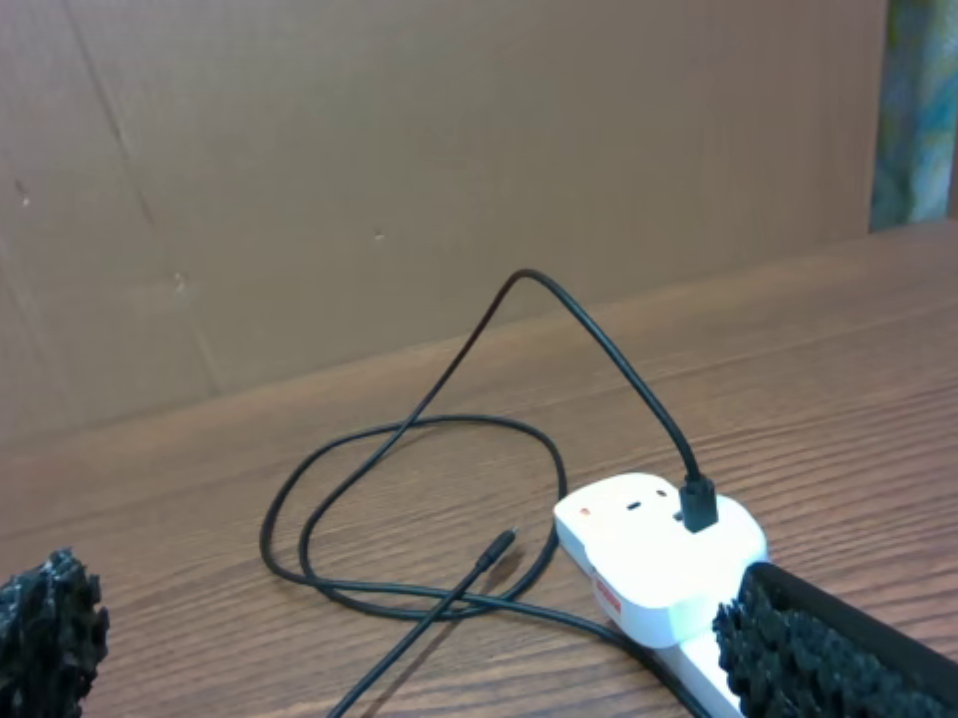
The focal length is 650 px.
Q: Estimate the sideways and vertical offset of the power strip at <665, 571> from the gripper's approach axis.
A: 9.4 cm right, 11.1 cm down
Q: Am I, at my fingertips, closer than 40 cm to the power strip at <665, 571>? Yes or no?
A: yes
